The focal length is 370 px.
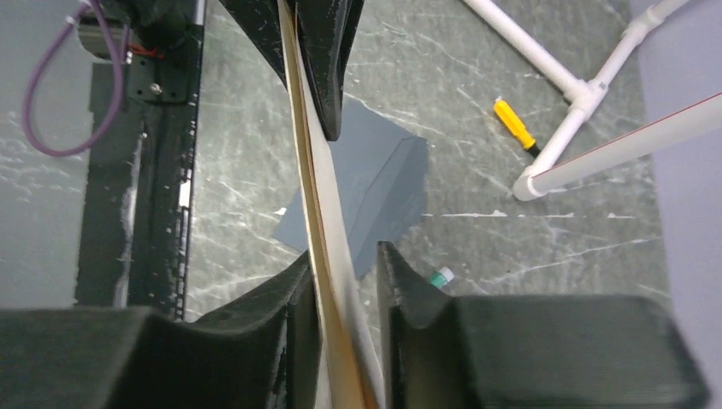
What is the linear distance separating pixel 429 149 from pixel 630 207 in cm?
34.3

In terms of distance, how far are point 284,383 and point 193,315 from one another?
428 millimetres

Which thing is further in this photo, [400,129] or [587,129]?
[587,129]

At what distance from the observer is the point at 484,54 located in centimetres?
57.8

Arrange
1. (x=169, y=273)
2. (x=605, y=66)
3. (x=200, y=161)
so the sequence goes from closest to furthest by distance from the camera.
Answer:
(x=169, y=273) < (x=200, y=161) < (x=605, y=66)

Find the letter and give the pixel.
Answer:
(318,213)

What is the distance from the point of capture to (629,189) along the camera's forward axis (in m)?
0.588

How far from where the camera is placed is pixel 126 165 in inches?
17.83

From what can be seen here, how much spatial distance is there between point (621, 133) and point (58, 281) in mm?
821

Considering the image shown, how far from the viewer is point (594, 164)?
1.293 ft

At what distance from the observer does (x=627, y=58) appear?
601 mm

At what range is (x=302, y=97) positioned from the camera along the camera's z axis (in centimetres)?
11.8

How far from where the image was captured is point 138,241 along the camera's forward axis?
0.442 metres

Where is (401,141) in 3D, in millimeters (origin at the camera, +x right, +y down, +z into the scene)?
(48, -87, 529)

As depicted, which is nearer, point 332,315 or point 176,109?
point 332,315

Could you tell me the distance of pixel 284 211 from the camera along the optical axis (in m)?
0.483

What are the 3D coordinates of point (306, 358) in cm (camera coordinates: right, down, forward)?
(-1.7, 4.2, 9.9)

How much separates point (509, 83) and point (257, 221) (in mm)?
435
